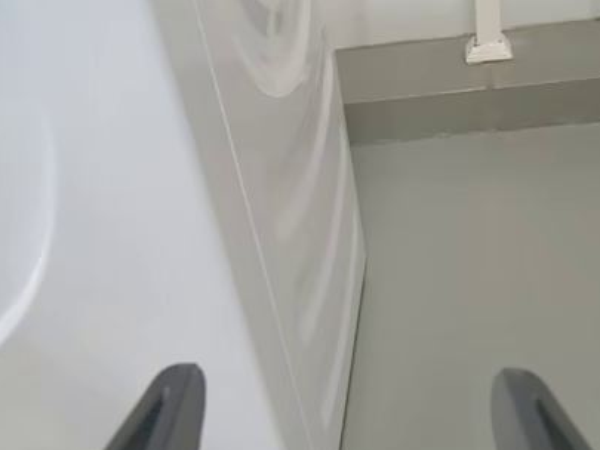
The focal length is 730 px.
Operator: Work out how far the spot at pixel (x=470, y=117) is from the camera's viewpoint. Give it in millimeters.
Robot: 1083
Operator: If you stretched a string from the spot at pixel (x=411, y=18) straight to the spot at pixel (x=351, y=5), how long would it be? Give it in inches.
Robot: 4
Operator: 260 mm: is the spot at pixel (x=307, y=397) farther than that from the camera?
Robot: yes
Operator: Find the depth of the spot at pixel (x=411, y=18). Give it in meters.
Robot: 1.18
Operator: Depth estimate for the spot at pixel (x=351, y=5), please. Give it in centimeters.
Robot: 119
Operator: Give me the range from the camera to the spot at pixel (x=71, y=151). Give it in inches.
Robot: 14
